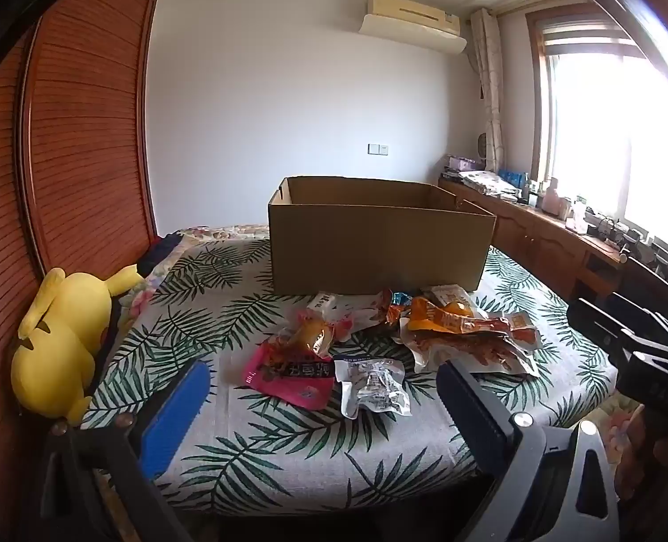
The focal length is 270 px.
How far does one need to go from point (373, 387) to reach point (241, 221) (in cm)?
214.8

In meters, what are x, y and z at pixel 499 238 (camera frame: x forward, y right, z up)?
(1.550, 1.090, 0.223)

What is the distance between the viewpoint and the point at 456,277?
366mm

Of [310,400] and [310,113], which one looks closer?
[310,400]

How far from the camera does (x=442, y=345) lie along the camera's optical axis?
24.8 centimetres

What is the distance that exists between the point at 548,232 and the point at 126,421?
1.640 m

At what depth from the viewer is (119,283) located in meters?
0.521

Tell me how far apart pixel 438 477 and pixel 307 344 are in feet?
0.511

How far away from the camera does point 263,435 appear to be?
0.572 ft

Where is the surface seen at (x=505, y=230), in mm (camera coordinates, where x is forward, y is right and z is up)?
(1480, 1098, 271)

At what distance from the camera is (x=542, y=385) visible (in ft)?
0.687

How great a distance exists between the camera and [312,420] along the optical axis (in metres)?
0.191

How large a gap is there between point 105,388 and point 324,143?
2109 mm

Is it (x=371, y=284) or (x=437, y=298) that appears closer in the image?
(x=437, y=298)

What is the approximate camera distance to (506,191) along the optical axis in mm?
1538

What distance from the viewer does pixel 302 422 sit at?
189mm

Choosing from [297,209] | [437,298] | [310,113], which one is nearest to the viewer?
[297,209]

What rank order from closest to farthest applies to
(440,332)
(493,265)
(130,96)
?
(440,332) → (493,265) → (130,96)

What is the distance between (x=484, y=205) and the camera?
1.659 m

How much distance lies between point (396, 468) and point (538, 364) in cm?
21.9

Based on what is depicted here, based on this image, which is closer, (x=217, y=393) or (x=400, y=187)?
(x=217, y=393)

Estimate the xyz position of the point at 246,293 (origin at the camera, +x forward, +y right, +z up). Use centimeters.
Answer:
(35.5, -11.9, -2.9)

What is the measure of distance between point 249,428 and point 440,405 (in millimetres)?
162
